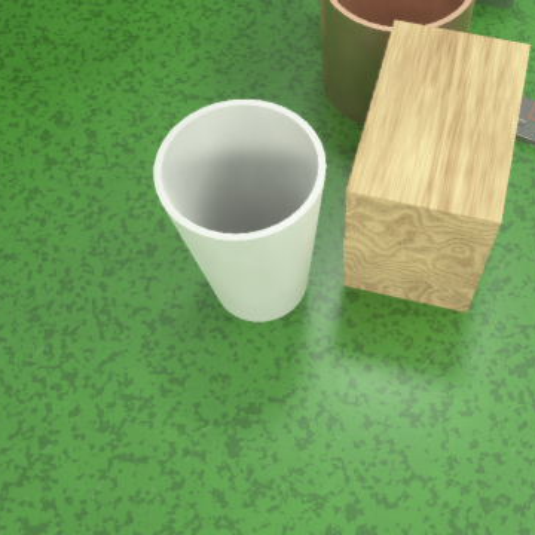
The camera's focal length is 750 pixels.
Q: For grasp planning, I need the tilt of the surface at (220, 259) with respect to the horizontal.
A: 84°
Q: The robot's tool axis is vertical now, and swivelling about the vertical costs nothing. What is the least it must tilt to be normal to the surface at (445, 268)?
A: 90°
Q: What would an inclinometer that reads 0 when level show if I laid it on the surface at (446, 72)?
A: 0°
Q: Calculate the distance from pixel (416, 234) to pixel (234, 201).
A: 0.10 metres
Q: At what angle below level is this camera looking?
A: 62°
